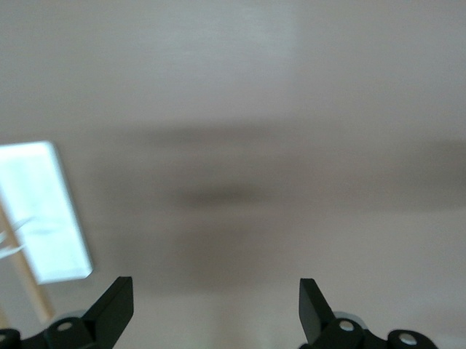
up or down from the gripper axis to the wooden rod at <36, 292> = down
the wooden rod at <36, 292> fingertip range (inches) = 13.5
